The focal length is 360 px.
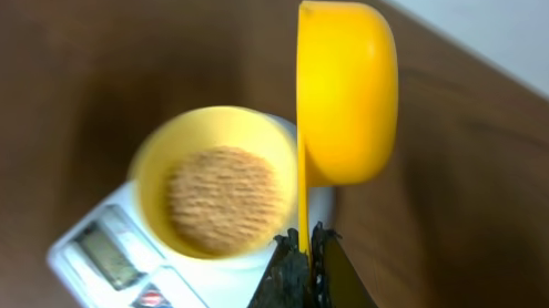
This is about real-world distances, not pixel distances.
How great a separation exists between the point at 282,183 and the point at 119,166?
16.8 cm

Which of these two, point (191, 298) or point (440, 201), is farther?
point (440, 201)

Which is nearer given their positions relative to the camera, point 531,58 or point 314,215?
point 314,215

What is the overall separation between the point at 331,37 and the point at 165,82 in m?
0.338

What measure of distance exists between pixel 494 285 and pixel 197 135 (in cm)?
29.1

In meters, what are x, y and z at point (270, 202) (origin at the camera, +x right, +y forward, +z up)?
(-0.003, 0.292, -0.038)

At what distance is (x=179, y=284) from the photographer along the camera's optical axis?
11.36 inches

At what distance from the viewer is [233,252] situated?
27.7 cm

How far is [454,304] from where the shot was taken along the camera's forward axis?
1.003ft

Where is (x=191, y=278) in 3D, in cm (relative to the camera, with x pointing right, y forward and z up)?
(-6.4, 29.0, -9.7)

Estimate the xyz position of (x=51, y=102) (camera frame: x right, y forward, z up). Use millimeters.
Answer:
(-232, 387, 54)

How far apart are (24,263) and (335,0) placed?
0.449m

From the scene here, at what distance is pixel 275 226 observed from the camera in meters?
0.282

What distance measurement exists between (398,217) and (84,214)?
0.945 ft

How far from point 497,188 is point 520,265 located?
76mm

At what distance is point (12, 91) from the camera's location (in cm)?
39.2

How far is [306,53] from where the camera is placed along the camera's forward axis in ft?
0.318

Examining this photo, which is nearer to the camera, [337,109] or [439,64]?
[337,109]

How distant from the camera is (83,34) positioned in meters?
0.432

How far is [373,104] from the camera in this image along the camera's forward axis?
0.315ft

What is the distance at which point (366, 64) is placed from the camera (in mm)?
95

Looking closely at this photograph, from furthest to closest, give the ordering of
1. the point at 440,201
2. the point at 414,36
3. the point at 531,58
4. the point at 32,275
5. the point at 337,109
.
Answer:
the point at 414,36, the point at 531,58, the point at 440,201, the point at 32,275, the point at 337,109

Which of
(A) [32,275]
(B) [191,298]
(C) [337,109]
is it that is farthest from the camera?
(A) [32,275]
